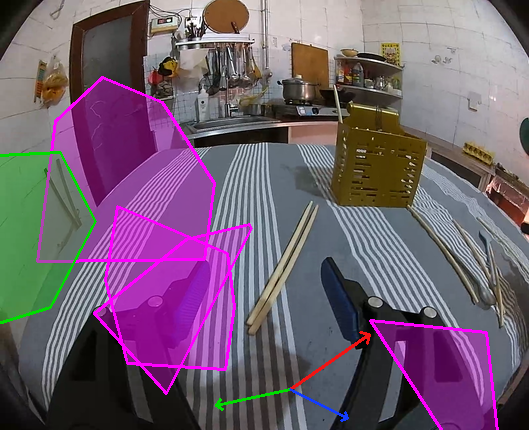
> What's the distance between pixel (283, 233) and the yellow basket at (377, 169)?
18.1cm
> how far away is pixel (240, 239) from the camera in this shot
25.2cm
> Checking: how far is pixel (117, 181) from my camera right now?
131.2cm
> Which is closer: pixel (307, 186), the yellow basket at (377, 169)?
the yellow basket at (377, 169)
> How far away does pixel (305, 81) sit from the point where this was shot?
122.1cm
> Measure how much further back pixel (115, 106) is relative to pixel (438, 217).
75.6cm
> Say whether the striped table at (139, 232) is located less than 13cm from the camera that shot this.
no
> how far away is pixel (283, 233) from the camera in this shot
26.1cm
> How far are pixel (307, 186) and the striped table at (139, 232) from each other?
29.7cm
